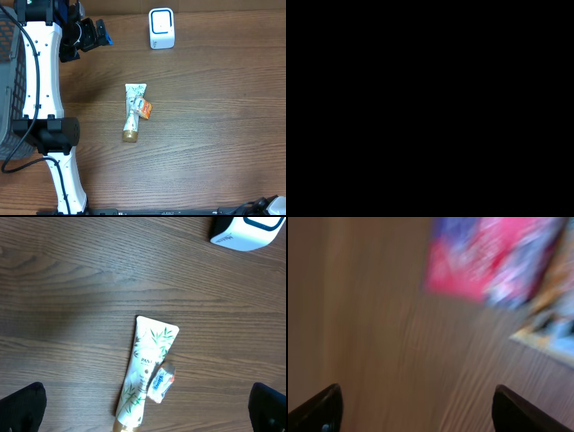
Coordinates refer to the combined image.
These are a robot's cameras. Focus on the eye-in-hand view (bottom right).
How far is the pink pack at x=493, y=241 from the end of the gripper fingers? A rough figure will do. Spell it out. Answer: One hundred eighty-four millimetres
